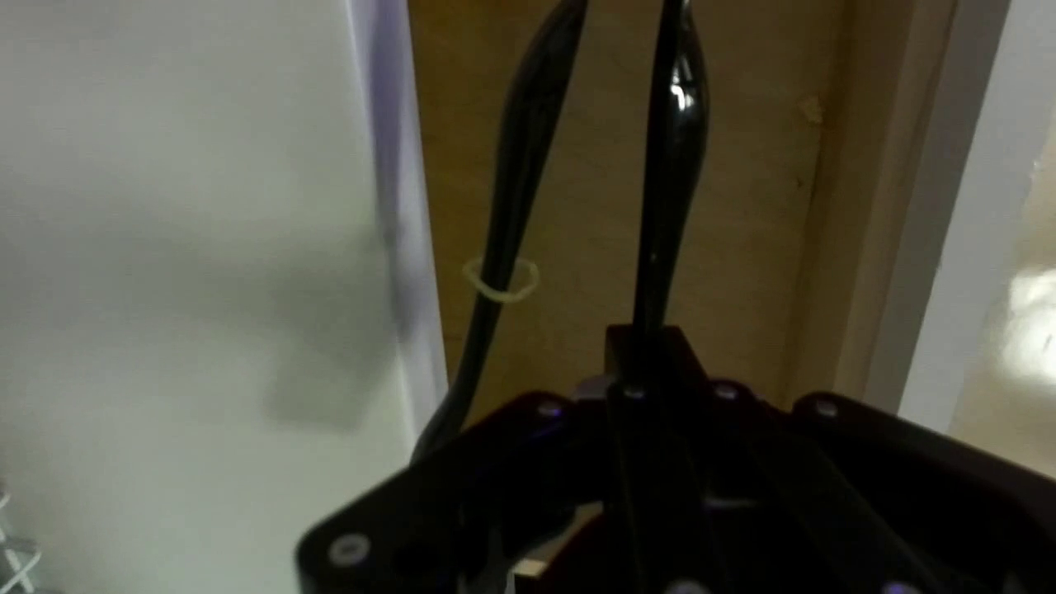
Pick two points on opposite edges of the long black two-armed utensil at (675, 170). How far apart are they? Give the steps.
True size ~ 1.2 cm
Edge pixels: (645, 168), (698, 172)
Size in pixels = sqrt((698 - 645)**2 + (172 - 168)**2) = 53 px
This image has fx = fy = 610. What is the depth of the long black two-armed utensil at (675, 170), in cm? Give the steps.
Distance = focal length * true size / size in pixels = 610 * 1.2 / 53 = 13.8 cm
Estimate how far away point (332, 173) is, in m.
0.18
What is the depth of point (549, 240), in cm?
35.2
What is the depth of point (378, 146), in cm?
17.9
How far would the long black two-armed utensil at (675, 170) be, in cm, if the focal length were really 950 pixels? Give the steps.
Distance = focal length * true size / size in pixels = 950 * 1.2 / 53 = 21.5 cm
